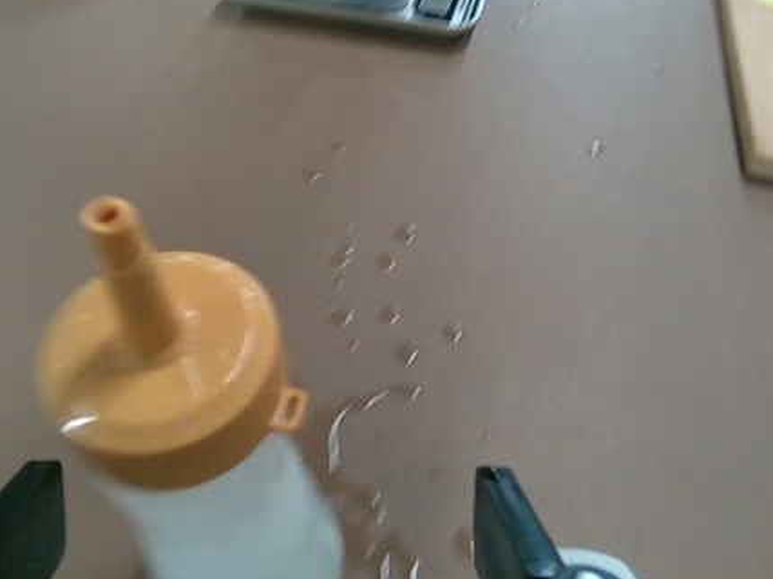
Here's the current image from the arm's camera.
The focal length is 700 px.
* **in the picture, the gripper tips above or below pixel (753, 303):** below
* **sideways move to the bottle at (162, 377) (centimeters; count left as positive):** +2
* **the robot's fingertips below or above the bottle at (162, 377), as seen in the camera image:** below
